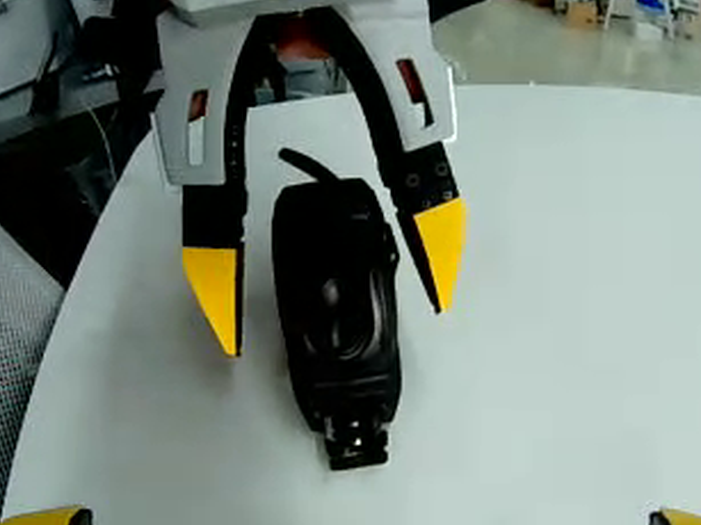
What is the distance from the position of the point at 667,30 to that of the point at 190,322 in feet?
15.677

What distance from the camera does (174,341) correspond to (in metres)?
0.243

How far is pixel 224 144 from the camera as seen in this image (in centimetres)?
16.4

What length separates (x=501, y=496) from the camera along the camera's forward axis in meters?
0.168

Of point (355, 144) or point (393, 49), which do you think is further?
point (355, 144)

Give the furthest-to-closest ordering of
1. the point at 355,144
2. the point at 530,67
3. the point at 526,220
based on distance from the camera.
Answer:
1. the point at 530,67
2. the point at 355,144
3. the point at 526,220

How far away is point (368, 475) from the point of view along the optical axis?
0.182 m

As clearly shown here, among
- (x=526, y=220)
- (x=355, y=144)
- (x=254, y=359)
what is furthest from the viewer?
(x=355, y=144)

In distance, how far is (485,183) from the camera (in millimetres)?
333

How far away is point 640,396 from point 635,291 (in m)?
0.073

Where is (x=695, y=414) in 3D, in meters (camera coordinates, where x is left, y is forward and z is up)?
(-0.163, 0.179, -0.071)

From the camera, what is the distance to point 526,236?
28.4cm

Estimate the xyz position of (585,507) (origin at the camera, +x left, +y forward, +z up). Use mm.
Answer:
(-93, 158, -97)

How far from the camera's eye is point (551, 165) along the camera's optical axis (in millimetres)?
351

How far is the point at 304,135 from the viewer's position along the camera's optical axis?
1.441ft

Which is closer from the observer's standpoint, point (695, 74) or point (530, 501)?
point (530, 501)

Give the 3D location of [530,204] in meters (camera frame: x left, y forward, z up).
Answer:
(-0.122, 0.310, 0.040)

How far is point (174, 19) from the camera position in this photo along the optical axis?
0.142 meters

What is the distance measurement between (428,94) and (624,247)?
0.187 m

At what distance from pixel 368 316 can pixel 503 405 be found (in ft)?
0.271

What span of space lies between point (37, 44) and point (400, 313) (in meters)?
1.273

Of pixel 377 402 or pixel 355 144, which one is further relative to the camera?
pixel 355 144

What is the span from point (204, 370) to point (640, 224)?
0.287 meters
